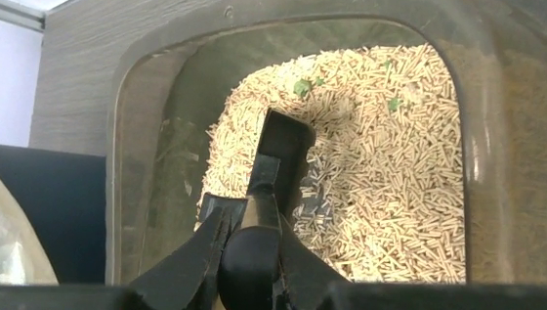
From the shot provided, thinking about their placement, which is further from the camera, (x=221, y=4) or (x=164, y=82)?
(x=164, y=82)

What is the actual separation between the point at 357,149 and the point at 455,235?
0.068m

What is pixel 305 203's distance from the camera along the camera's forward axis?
258 millimetres

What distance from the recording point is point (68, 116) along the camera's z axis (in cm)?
55.6

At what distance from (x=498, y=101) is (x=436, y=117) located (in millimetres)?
104

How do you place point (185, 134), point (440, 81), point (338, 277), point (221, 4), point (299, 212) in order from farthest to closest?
point (185, 134) → point (299, 212) → point (440, 81) → point (221, 4) → point (338, 277)

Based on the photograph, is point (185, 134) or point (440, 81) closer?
point (440, 81)

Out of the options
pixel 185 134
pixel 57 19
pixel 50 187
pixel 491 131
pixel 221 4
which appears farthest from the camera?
pixel 57 19

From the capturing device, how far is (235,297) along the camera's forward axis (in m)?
0.093

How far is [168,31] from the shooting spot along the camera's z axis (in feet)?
0.681

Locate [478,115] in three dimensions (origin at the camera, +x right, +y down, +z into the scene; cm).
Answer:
(5.3, -1.0, 11.2)

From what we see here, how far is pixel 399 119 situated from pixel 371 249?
2.75 inches

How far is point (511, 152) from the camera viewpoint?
0.362ft

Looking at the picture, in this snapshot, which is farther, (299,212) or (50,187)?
(50,187)

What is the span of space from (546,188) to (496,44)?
0.043 metres

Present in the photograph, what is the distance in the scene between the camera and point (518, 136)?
0.367ft

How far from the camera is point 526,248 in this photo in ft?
0.373

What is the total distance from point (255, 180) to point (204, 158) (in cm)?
12.6

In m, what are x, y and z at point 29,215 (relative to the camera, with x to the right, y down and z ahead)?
(-0.184, 0.046, 0.309)

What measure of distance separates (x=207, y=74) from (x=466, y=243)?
0.217 metres

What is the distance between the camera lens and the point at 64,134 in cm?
55.9

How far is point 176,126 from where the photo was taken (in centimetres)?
30.0

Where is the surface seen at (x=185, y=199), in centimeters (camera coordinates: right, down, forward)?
(-6.6, 3.3, 31.0)
